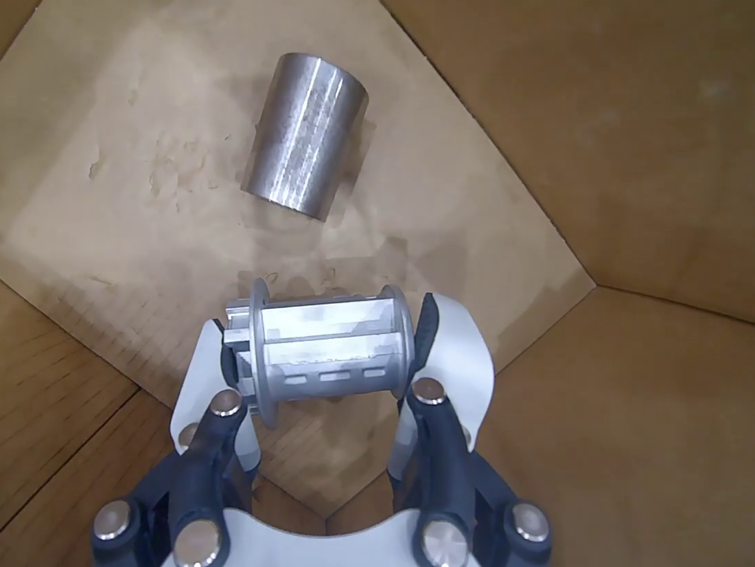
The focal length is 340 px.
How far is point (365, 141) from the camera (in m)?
0.156
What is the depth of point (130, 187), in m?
0.152
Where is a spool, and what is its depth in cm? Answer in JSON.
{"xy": [319, 363], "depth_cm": 10.7}
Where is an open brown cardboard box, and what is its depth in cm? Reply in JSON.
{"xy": [664, 146], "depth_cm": 8.7}
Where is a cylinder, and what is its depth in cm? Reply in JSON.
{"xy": [305, 138], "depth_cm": 12.6}
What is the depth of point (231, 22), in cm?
13.8
